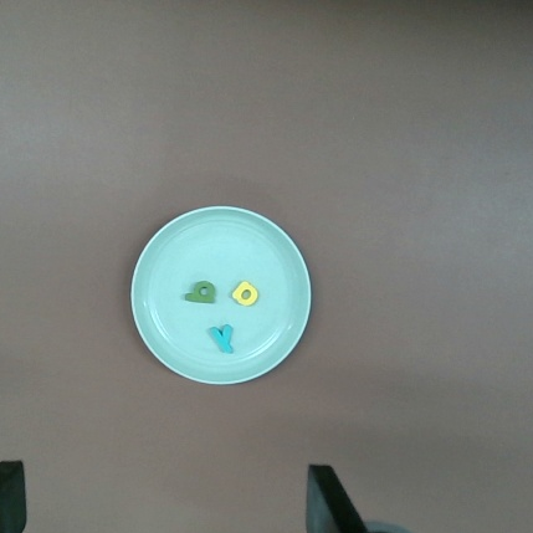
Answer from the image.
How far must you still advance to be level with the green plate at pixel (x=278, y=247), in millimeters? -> Approx. 379 mm.
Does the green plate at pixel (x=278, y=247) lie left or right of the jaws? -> Hmm, right.
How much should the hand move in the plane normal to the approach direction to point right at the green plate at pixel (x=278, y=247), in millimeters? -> Move 100 mm to the right and 74 mm up.
